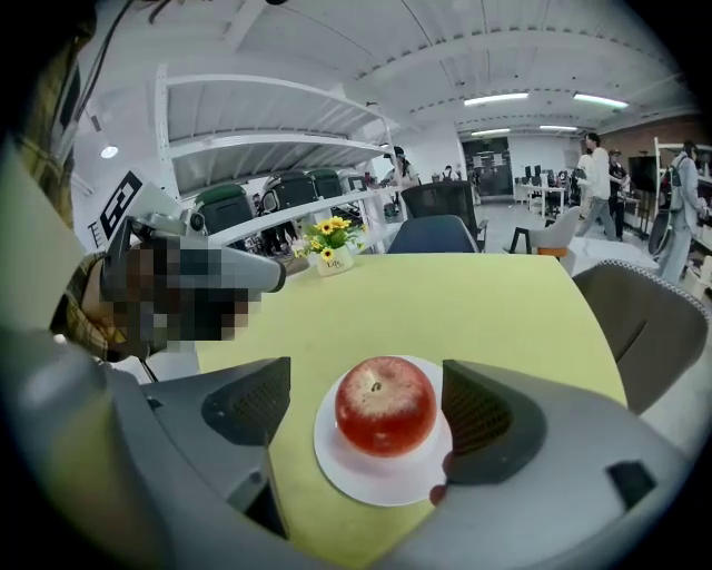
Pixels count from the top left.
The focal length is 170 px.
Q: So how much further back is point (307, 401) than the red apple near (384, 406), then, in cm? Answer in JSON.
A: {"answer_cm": 8.5}
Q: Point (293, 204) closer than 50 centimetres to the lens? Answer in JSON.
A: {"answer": false}
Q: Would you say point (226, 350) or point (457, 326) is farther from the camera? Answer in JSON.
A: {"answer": "point (226, 350)"}
